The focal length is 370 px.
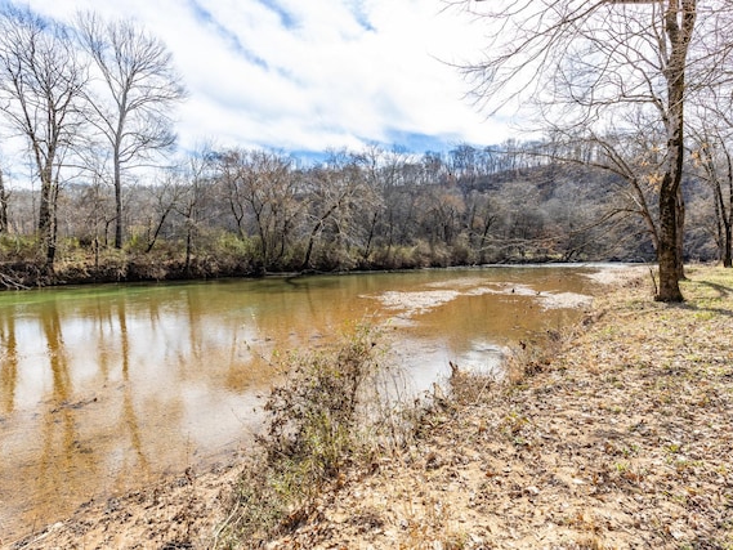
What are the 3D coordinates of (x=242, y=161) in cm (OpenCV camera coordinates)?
(-931, -853, 2771)

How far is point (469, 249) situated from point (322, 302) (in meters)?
28.7

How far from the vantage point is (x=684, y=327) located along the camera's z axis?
22.7ft

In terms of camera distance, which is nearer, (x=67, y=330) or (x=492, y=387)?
(x=492, y=387)

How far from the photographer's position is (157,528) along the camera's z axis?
10.8 feet

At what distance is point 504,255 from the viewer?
42.7 meters

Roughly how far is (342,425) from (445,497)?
153cm

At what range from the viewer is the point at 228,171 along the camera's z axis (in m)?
27.7

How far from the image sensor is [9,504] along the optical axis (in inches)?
148

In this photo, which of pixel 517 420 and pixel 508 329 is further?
pixel 508 329

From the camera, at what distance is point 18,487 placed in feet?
13.2

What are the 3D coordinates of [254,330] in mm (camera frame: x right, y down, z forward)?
(-3355, 1654, 11025)

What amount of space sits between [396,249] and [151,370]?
1198 inches

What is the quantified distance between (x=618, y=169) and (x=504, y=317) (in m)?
5.47

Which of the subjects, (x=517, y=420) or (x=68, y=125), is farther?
(x=68, y=125)

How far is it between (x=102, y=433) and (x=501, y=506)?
531 centimetres

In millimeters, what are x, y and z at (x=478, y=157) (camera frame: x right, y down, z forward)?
(22419, -23495, 74197)

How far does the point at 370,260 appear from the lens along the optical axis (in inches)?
1368

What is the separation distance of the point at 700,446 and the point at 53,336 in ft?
44.8

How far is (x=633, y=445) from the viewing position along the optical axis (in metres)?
3.39

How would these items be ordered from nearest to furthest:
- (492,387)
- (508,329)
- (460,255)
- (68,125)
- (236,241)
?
(492,387) < (508,329) < (68,125) < (236,241) < (460,255)

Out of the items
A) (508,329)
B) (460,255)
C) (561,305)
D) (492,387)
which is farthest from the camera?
(460,255)

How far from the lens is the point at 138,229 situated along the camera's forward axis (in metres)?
26.6
